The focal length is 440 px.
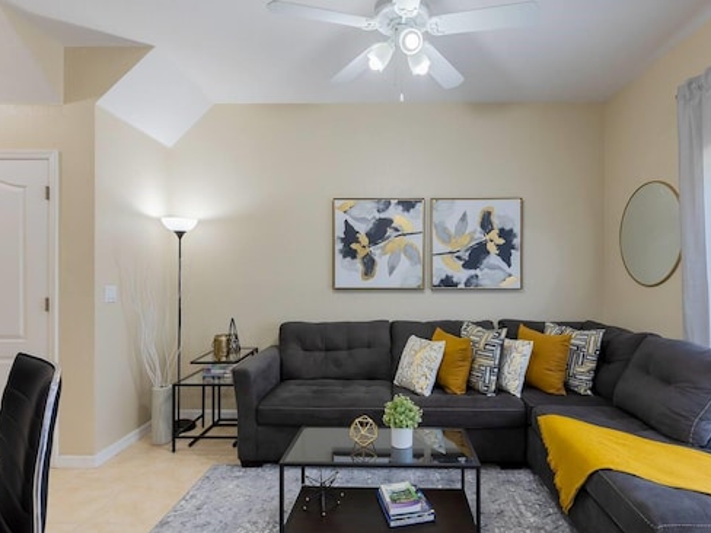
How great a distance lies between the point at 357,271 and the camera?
3773mm

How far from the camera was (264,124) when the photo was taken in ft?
12.9

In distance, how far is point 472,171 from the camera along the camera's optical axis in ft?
12.3

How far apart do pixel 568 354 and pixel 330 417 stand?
1.72 m

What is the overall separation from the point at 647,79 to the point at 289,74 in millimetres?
2636

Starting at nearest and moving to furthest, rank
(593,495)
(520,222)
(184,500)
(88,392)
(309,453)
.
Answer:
(593,495) → (309,453) → (184,500) → (88,392) → (520,222)

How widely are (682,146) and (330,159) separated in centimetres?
259

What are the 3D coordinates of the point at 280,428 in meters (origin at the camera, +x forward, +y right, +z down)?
(2.87, -0.48, 1.07)

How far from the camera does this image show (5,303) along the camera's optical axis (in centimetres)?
311

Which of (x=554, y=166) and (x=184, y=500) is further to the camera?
(x=554, y=166)

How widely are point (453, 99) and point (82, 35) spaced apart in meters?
2.68

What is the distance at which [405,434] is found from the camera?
6.81 ft

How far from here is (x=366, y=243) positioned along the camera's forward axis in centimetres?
377

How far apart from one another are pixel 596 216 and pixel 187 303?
12.0 ft

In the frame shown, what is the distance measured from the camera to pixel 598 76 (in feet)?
10.5

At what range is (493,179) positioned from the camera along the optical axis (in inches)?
147

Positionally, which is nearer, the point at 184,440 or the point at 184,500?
the point at 184,500

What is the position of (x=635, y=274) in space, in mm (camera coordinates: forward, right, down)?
(3114, 2114, 61)

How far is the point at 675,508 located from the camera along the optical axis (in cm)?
141

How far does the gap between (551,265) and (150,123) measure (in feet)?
11.4

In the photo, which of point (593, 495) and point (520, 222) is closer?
point (593, 495)

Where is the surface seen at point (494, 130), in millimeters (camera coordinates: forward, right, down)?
(3727, 1220, -1183)

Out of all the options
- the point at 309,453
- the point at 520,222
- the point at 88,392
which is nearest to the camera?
the point at 309,453
